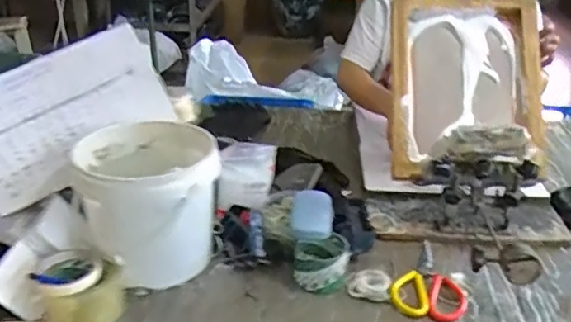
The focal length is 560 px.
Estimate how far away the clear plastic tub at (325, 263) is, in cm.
87.2
